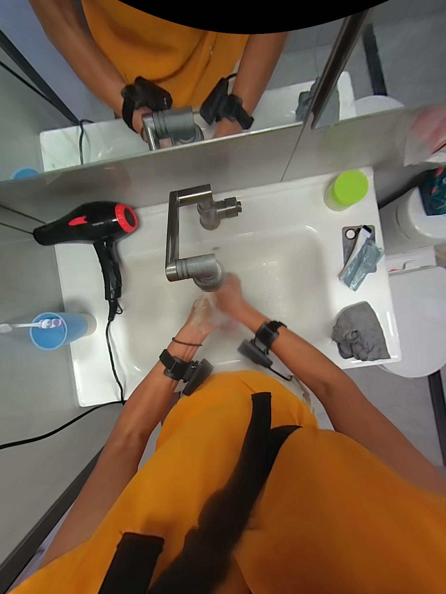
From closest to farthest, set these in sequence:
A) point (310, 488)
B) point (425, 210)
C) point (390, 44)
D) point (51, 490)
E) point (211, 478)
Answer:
point (310, 488), point (211, 478), point (51, 490), point (425, 210), point (390, 44)

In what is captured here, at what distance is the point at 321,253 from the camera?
484 mm

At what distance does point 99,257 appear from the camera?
1.440ft

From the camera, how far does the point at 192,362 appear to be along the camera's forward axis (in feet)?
1.235

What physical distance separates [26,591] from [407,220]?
90.8 centimetres

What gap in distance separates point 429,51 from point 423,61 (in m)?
0.044

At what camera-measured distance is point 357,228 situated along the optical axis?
464 mm

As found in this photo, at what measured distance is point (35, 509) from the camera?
35.9cm

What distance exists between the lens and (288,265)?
1.814 ft

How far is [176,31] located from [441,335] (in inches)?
51.67

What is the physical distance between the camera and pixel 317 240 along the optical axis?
0.478 m

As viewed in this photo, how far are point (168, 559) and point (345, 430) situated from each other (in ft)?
0.719

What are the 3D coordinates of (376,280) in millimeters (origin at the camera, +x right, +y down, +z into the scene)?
(370, -40, 467)

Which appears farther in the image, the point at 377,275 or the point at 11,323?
the point at 377,275

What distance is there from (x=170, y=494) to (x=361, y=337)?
458 millimetres

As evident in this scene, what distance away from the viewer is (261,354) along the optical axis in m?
0.379

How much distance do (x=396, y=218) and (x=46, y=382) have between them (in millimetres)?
1013

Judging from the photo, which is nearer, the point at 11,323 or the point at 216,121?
the point at 11,323

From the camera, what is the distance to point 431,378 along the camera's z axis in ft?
3.815

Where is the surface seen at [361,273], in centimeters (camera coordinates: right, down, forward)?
(33.4, -5.6, 46.7)

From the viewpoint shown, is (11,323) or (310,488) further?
(11,323)

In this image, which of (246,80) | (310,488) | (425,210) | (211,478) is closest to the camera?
(310,488)

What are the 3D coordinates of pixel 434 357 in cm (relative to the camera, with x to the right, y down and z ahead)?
(96.4, 27.5, 88.4)
